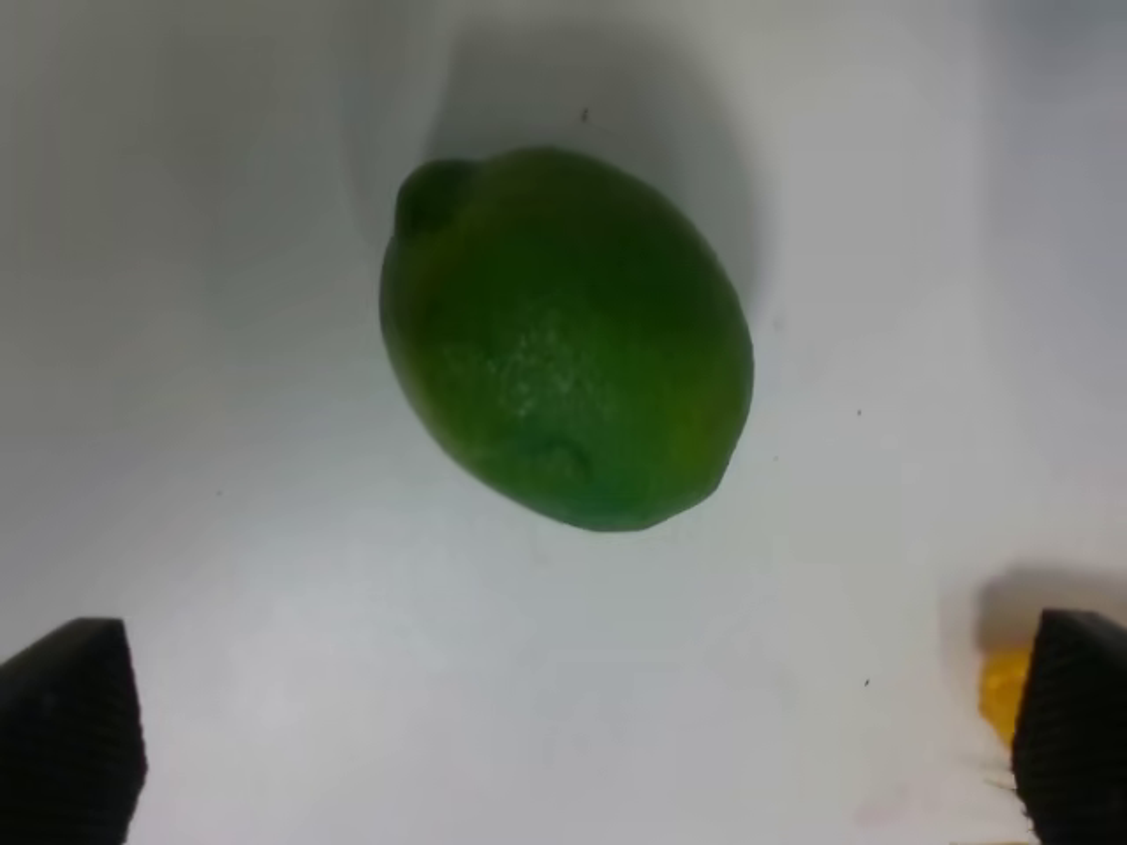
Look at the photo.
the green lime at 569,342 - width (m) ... 0.066
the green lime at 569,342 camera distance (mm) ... 161
